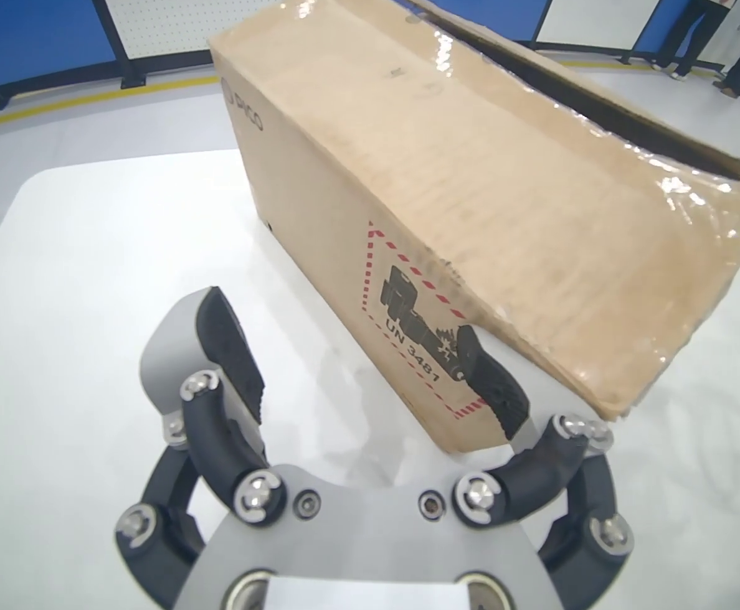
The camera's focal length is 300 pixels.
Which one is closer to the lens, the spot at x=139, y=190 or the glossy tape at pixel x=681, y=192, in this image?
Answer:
The glossy tape at pixel x=681, y=192 is closest.
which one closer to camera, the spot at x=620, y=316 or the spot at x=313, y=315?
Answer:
The nearer one is the spot at x=620, y=316.
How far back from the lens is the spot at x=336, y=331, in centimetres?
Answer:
It's about 26.5 centimeters away.
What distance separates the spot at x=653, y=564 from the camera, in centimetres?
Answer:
I'd say 19.5 centimeters.
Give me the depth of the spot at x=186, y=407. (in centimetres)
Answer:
7.1 centimeters or so.
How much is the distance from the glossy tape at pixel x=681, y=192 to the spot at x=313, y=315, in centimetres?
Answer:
The distance is about 24.5 centimeters.
